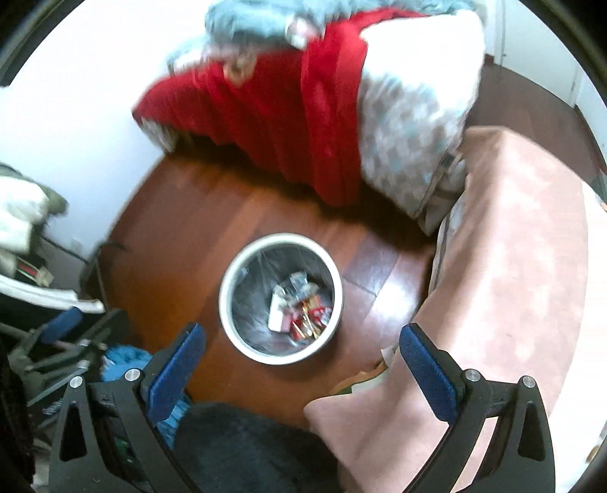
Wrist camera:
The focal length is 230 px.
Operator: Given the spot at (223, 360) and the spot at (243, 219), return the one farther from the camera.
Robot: spot at (243, 219)
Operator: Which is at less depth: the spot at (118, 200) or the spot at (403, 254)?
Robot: spot at (403, 254)
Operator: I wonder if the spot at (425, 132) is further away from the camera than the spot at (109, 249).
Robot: Nope
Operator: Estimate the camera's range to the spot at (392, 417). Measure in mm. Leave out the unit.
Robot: 179
